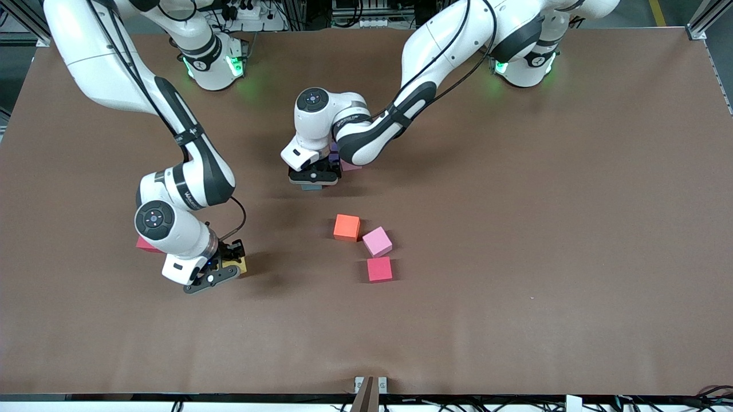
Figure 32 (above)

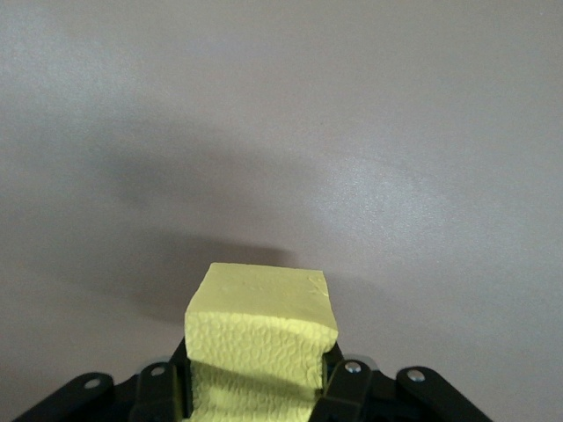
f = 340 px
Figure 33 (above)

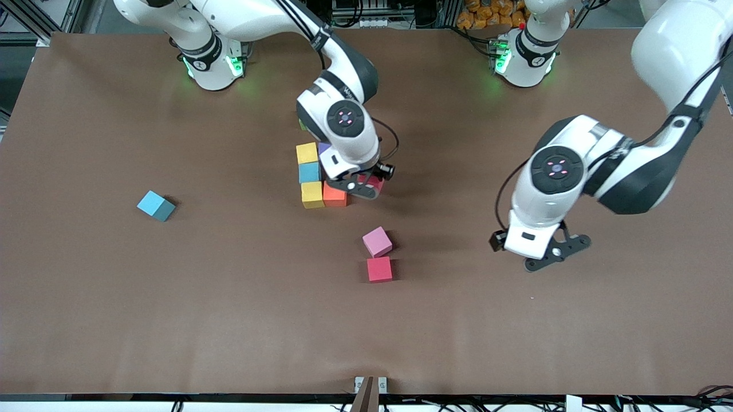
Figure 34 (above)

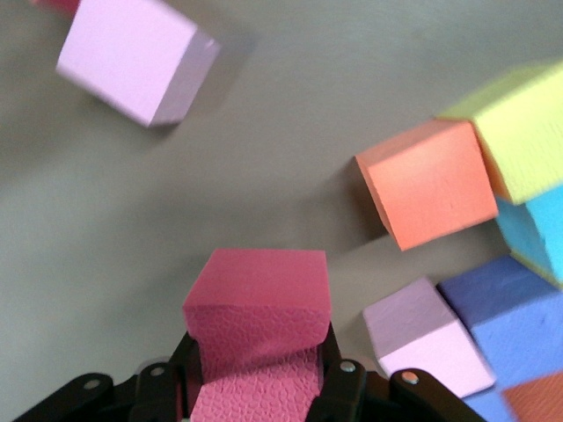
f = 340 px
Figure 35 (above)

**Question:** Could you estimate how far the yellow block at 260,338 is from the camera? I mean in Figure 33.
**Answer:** 11.9cm

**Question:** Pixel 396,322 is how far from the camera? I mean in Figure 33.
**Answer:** 23.1cm

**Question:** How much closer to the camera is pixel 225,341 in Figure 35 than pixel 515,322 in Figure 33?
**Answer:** 10.0cm

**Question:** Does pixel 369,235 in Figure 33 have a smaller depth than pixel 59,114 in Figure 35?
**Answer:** yes

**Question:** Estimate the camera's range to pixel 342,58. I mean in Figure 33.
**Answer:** 21.5cm

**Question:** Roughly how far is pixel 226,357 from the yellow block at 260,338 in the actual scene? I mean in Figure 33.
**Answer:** 1.4cm

